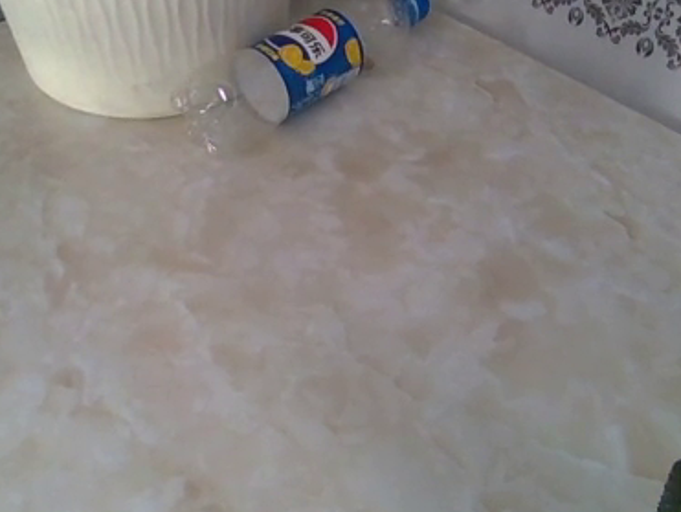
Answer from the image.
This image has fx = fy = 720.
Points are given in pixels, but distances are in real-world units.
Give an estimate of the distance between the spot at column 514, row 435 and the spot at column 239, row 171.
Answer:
approximately 25.1cm
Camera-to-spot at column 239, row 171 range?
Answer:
approximately 49.8cm
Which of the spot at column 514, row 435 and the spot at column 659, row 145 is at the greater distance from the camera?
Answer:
the spot at column 659, row 145
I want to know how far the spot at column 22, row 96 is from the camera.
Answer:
approximately 54.8cm
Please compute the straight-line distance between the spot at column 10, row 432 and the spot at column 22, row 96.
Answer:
approximately 29.4cm
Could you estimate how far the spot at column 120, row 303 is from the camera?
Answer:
approximately 42.0cm
